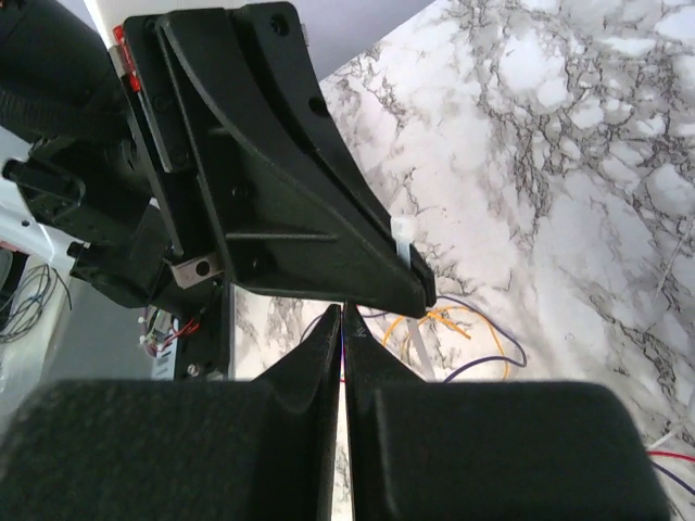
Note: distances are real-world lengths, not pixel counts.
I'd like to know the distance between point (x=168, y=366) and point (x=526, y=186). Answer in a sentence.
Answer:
The straight-line distance between point (x=168, y=366) and point (x=526, y=186) is 0.389 m.
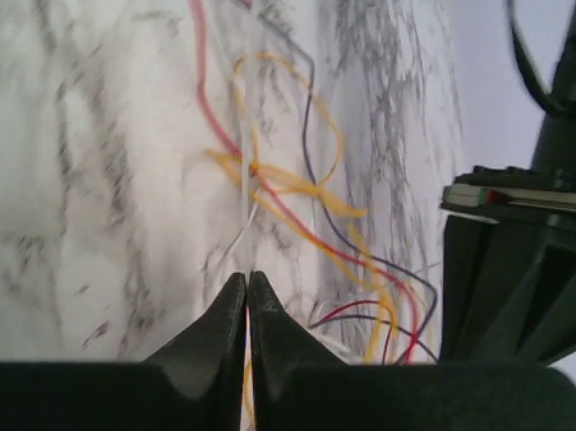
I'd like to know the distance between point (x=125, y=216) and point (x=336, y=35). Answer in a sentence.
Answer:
The straight-line distance between point (x=125, y=216) and point (x=336, y=35) is 0.240 m.
